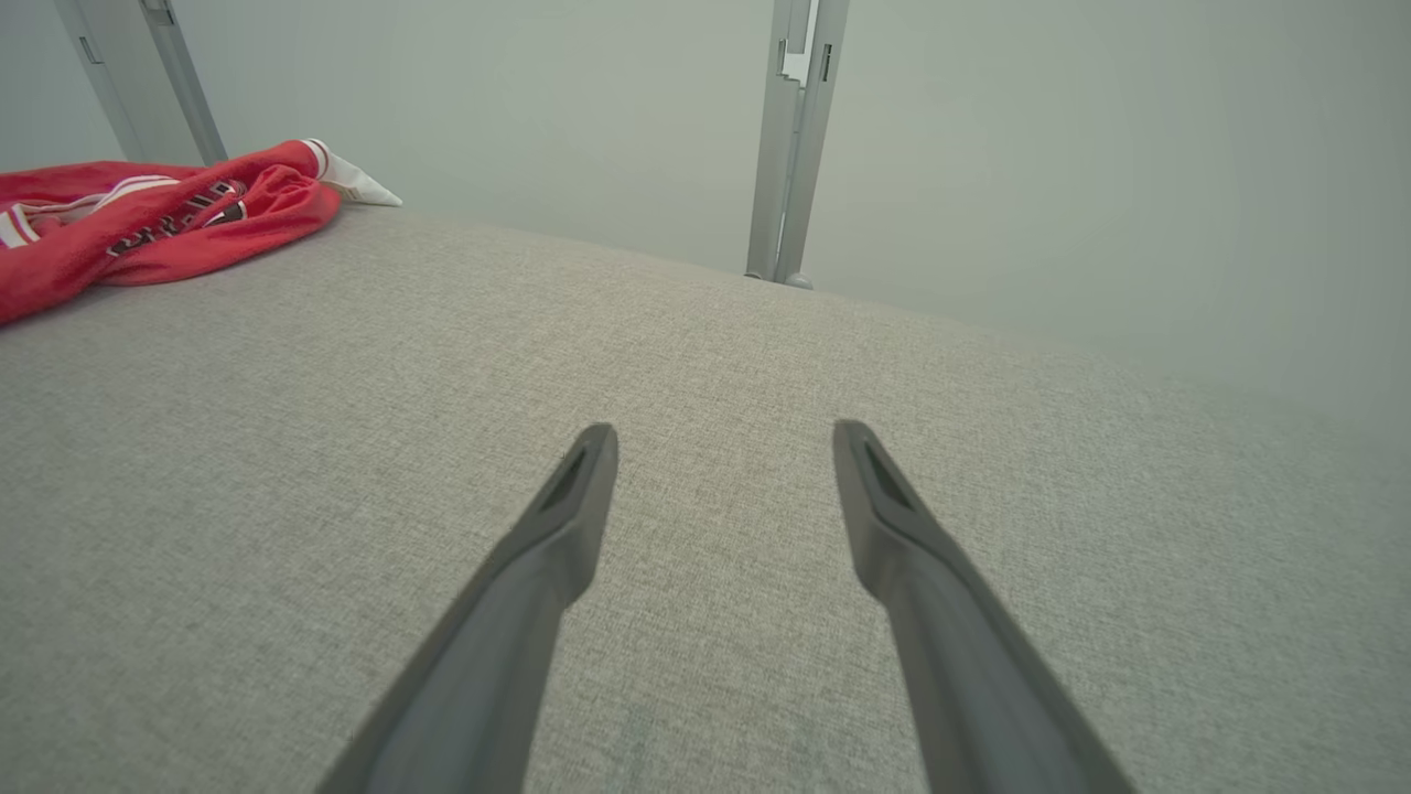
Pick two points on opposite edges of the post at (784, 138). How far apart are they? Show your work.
Real size ≈ 6.8 cm
Edges: (760, 136), (823, 143)
Size in pixels = sqrt((823 - 760)^2 + (143 - 136)^2) = 63 px
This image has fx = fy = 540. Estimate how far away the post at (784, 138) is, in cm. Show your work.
Distance from the camera = focal length * real size / size in pixels = 540 * 6.8 / 63 = 58.3 cm
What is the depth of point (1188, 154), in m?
0.472
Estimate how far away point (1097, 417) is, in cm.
27.7
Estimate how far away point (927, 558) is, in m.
0.077
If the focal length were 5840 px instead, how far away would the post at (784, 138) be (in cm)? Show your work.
Distance from the camera = focal length * real size / size in pixels = 5840 * 6.8 / 63 = 630.3 cm
